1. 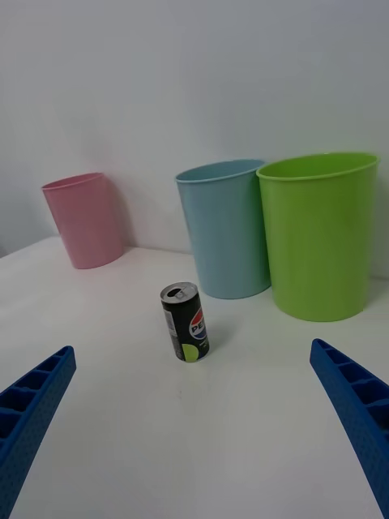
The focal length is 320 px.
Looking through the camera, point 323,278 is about 0.446 metres away.
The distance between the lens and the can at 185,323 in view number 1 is 0.425 metres.
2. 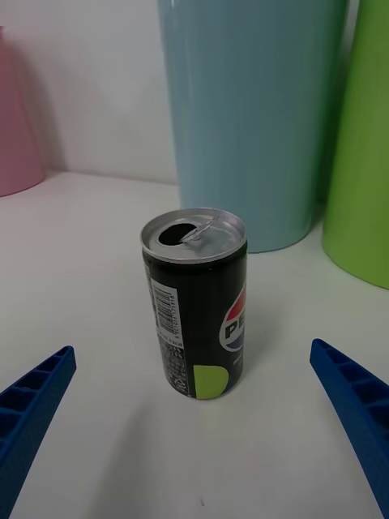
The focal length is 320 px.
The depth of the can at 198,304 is 0.147 metres.
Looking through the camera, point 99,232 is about 0.383 metres away.
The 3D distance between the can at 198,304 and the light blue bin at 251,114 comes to 0.172 metres.
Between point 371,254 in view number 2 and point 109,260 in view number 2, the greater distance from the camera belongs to point 109,260 in view number 2.
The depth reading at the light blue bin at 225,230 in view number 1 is 0.523 metres.
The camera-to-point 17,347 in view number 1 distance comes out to 0.566 metres.
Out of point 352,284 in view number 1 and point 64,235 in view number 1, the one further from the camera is point 64,235 in view number 1.
